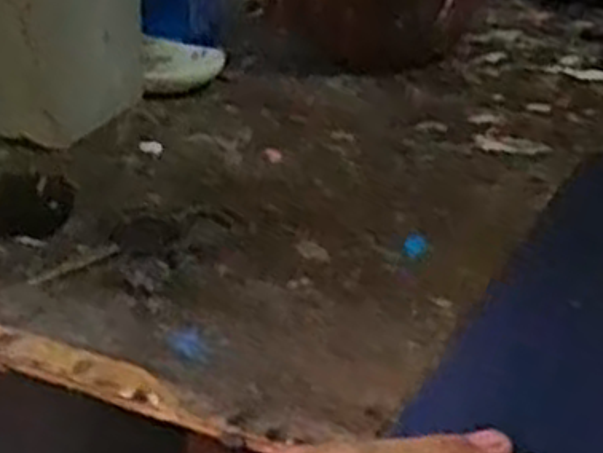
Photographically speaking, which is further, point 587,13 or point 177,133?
point 587,13

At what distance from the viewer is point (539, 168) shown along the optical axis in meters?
0.67

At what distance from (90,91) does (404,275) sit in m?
0.24

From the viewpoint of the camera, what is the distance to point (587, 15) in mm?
904

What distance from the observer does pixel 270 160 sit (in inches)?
26.90

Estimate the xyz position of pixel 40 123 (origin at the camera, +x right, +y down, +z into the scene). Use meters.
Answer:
(-0.152, -0.060, 0.676)

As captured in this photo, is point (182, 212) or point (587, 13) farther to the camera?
point (587, 13)

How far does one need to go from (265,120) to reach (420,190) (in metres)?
0.13

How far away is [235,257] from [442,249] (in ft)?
0.34

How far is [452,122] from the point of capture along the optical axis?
72.7cm

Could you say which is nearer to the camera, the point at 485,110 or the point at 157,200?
the point at 157,200

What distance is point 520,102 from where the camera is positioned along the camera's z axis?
0.77m

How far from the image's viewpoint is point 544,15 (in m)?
0.91

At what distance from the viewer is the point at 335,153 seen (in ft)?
2.24

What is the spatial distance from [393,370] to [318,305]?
0.06 meters

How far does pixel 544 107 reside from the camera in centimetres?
76.0

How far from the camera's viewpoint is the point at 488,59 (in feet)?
2.76

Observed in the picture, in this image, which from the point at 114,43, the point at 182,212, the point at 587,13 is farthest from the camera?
the point at 587,13

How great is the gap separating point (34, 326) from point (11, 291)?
0.04 m

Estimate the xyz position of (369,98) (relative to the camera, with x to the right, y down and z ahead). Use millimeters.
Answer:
(43, -82, 760)

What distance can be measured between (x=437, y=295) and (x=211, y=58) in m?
0.29

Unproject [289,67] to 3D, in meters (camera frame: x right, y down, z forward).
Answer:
(-0.009, -0.109, 0.809)

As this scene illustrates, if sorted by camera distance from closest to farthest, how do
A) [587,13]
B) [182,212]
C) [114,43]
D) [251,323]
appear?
[251,323] < [182,212] < [114,43] < [587,13]
